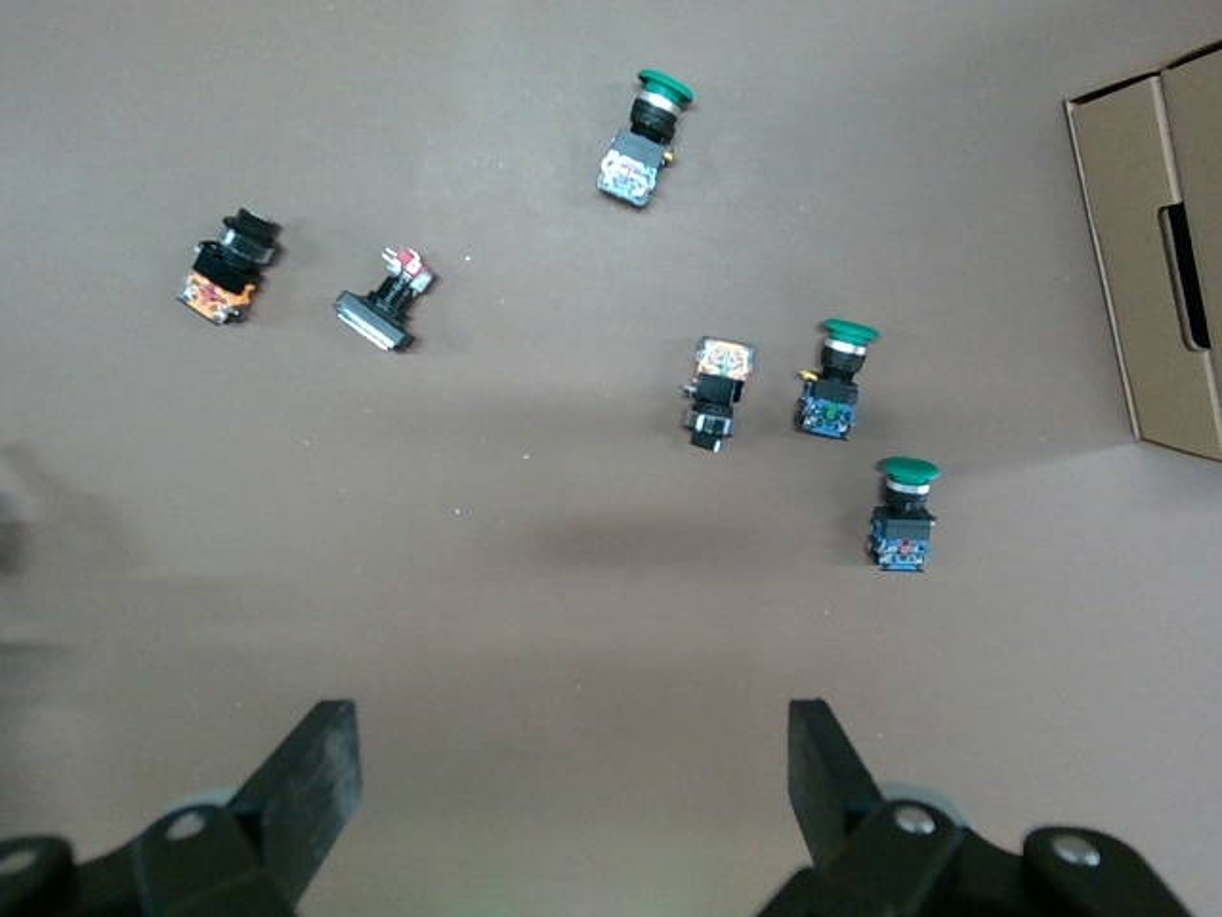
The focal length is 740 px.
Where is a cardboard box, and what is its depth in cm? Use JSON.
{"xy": [1148, 132], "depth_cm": 42.1}
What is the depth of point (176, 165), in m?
0.50
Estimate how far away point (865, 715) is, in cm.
58.7
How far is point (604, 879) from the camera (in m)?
0.63
